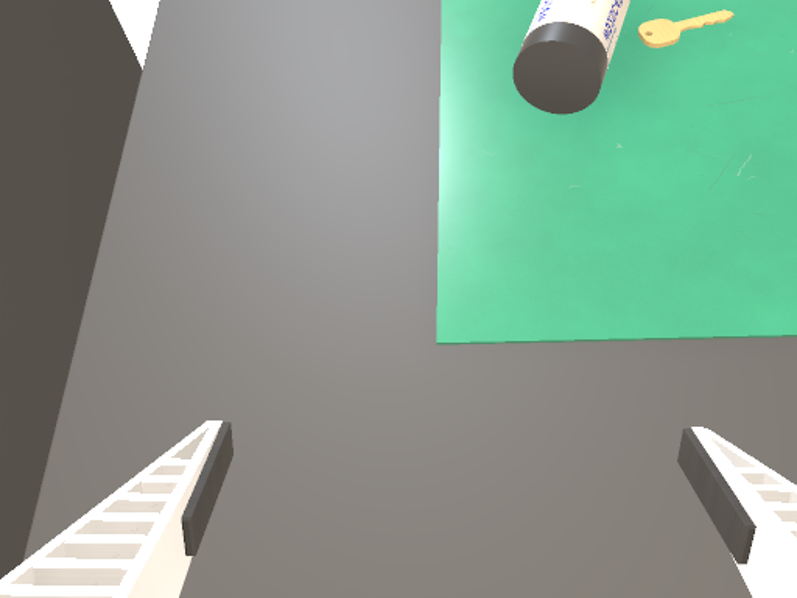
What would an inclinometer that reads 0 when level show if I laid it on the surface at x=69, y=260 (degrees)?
90
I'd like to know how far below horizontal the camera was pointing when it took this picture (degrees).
55
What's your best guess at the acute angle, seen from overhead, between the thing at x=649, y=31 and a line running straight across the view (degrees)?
14
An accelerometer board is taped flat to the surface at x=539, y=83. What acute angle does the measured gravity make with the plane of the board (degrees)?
0
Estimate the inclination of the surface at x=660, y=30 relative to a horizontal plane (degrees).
0
